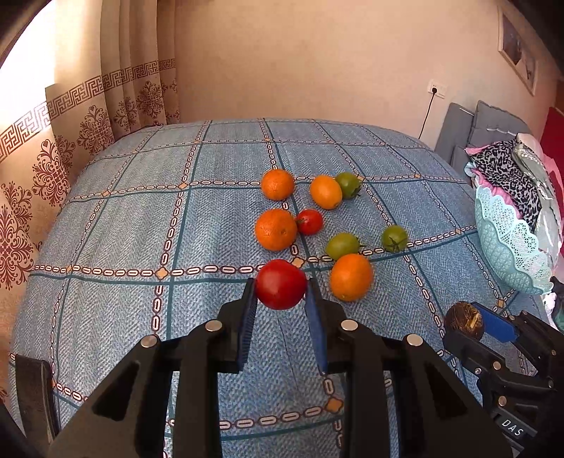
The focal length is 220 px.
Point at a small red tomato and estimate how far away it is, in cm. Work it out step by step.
Location: (309, 221)
Endpoints: (306, 209), (313, 234)
Apparent span = sqrt((313 - 306)^2 + (234 - 209)^2) = 26 px
Real span ≈ 2.6 cm
Depth = focal length * real span / apparent span = 220 * 2.6 / 26 = 22.0 cm
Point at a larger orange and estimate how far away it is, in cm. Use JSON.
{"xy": [276, 229], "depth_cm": 18.7}
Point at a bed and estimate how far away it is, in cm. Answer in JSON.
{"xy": [141, 229], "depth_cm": 20.0}
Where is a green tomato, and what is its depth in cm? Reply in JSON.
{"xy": [395, 239], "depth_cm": 20.0}
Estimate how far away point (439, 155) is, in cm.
118.8
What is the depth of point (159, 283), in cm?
16.5
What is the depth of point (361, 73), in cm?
87.1
